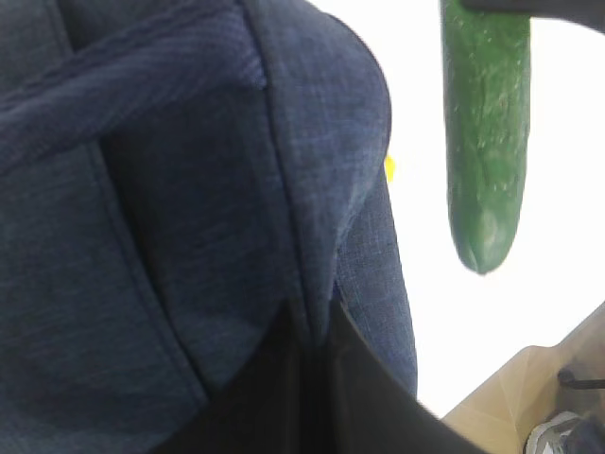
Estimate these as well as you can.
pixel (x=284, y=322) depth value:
10 centimetres
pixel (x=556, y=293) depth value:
51 centimetres
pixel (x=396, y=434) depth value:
7 centimetres
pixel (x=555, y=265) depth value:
51 centimetres
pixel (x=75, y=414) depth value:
12 centimetres
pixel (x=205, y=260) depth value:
12 centimetres
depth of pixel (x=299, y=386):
8 centimetres
